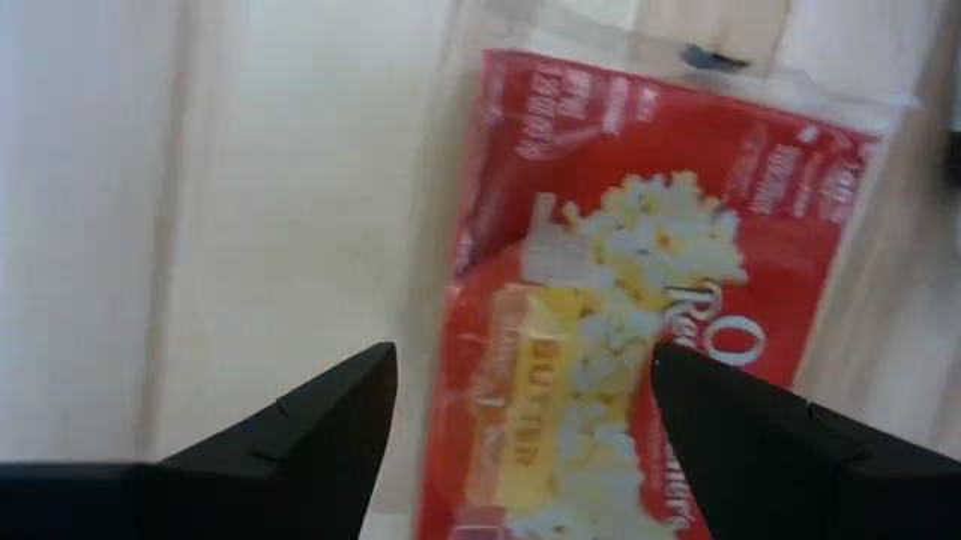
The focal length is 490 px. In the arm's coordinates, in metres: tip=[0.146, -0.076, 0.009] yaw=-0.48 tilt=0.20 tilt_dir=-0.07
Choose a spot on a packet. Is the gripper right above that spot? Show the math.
Packet: pixel (662, 188)
Going straight down, the gripper lands at: (520, 343)
Gap right in the picture: about 0.032 m
Gap up in the picture: about 0.037 m
Picture right, in the arm's axes = (cos(yaw), sin(yaw)) = (cos(-0.48), sin(-0.48)) = (0.887, -0.462)
Picture up, in the arm's axes = (-sin(yaw), cos(yaw)) = (0.462, 0.887)
Move = gap right * picture right + gap up * picture up = 0.032 * (0.887, -0.462) + 0.037 * (0.462, 0.887) = (0.045, 0.018) m
Target = tip + move = (0.146, -0.076) + (0.045, 0.018) = (0.191, -0.058) m
Distance to move = sqrt(0.045^2 + 0.018^2) = 0.048 m
Lined up (within 0.02 m)? 0.048 >= 0.02, so no
